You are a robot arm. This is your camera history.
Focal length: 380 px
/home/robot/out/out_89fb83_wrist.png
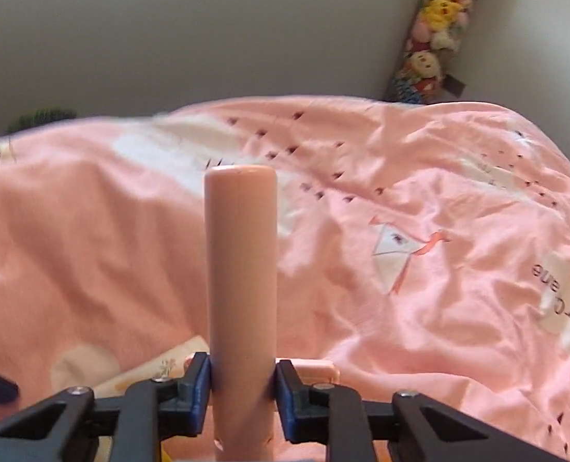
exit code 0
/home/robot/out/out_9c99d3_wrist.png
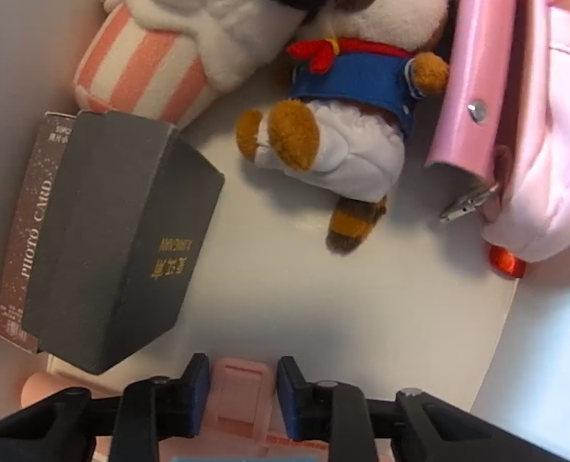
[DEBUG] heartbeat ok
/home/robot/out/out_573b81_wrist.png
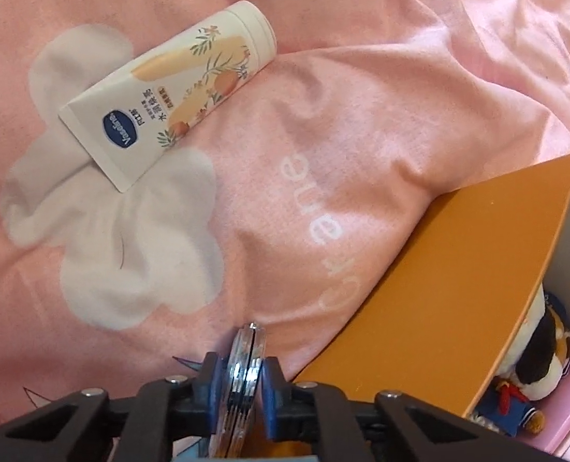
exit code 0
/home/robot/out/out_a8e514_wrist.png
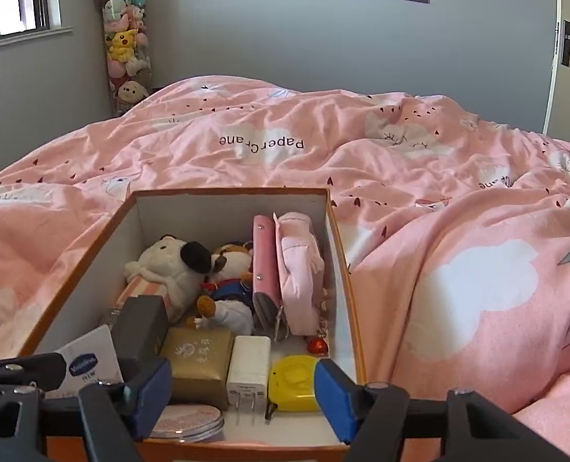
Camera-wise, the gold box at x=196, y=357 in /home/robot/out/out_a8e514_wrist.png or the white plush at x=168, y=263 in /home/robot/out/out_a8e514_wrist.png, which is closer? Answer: The gold box
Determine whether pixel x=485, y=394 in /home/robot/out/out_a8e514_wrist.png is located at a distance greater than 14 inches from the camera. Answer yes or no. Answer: No
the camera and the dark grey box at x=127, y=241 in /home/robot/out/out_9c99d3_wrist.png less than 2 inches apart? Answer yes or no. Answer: No
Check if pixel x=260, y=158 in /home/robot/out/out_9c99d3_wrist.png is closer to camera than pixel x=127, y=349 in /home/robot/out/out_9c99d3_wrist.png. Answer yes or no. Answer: No
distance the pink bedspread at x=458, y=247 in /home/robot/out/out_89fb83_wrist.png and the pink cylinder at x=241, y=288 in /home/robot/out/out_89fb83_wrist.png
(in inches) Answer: ~16.3 inches
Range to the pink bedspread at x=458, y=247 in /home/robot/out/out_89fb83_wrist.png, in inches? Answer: ~18.0 inches
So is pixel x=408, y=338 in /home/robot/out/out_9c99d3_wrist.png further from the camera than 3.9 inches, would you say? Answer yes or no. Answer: Yes
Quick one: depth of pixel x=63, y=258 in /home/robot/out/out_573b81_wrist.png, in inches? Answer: ~6.6 inches
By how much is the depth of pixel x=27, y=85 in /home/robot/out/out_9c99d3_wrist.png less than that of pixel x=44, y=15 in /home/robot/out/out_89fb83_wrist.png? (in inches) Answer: 31.7 inches
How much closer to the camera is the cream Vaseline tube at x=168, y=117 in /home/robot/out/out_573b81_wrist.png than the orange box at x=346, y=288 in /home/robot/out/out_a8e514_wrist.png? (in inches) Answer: 3.8 inches
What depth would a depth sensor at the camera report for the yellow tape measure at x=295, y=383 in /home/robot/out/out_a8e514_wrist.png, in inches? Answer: ~11.8 inches
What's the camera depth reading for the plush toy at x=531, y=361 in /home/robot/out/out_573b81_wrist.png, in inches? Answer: ~6.9 inches
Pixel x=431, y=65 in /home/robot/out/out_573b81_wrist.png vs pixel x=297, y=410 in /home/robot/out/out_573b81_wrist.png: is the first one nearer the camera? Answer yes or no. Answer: No
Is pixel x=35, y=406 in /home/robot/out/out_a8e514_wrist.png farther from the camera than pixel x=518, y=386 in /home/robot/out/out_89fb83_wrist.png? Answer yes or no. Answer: No
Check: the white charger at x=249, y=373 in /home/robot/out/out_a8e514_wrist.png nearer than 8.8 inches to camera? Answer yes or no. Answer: No
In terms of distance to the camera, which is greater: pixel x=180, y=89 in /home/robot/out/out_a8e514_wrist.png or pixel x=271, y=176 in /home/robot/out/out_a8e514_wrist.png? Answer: Pixel x=180, y=89 in /home/robot/out/out_a8e514_wrist.png
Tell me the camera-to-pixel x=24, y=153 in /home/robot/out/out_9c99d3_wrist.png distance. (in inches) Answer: ~4.6 inches
